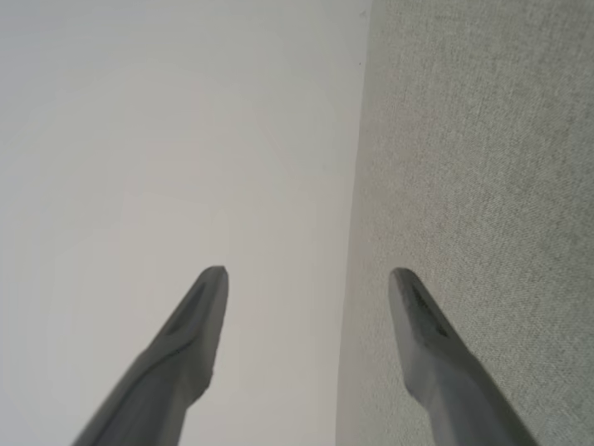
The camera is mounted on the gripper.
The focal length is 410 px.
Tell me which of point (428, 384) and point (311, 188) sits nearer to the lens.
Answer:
point (428, 384)
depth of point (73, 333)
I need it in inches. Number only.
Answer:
24.9
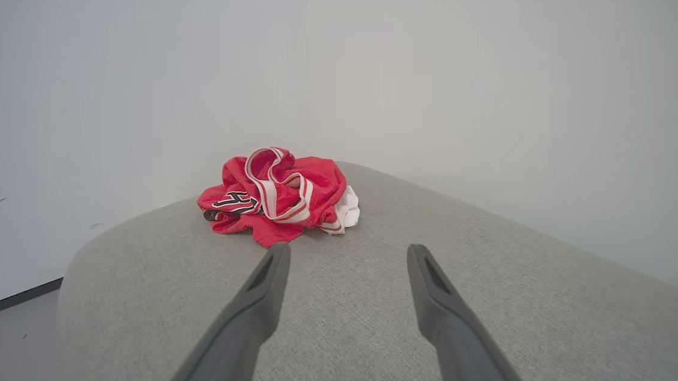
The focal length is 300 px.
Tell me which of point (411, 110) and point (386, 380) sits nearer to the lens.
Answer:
point (386, 380)
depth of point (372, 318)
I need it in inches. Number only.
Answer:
9.7
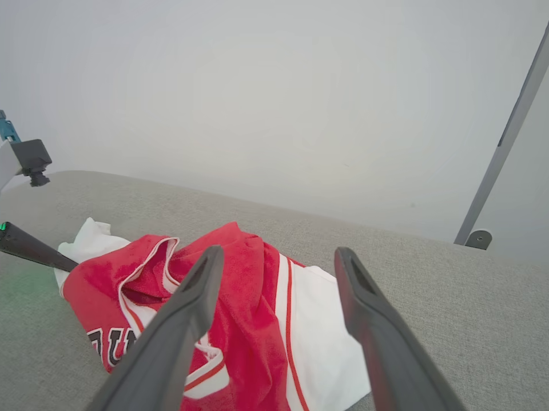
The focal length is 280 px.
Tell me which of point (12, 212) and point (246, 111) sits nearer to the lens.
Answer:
point (12, 212)
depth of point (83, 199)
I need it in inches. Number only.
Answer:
19.3
